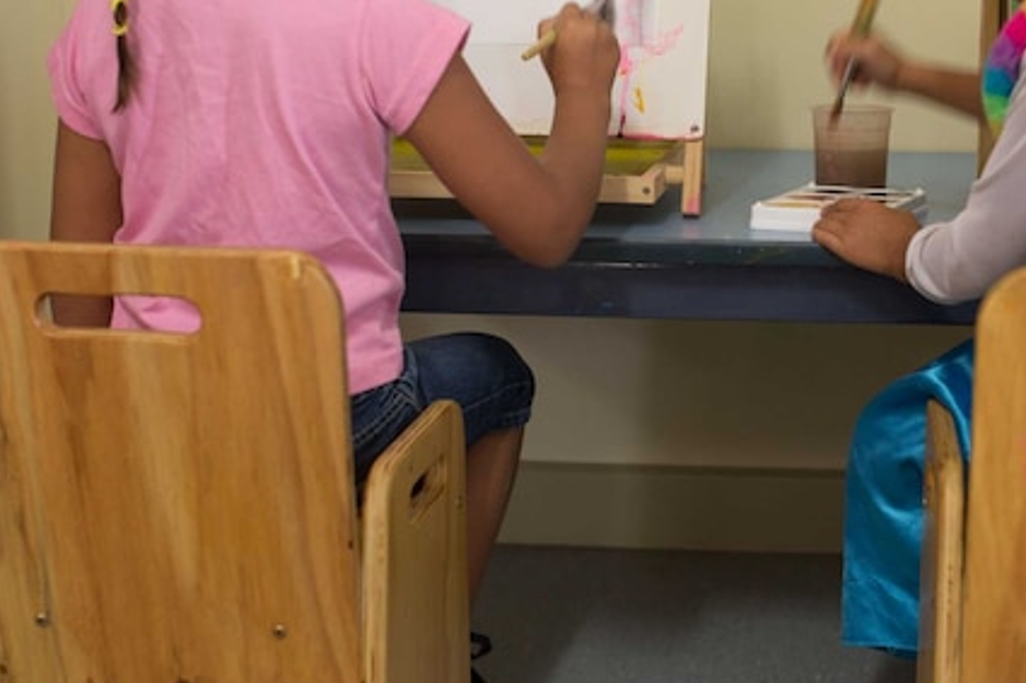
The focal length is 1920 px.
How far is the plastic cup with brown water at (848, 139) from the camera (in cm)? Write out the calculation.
Endpoints: (857, 99), (857, 189)
Physical size: about 9.7 cm
Apparent size = 189 - 99 = 90 px
Depth = focal length * physical size / apparent size = 1920 * 9.7 / 90 = 206.9 cm
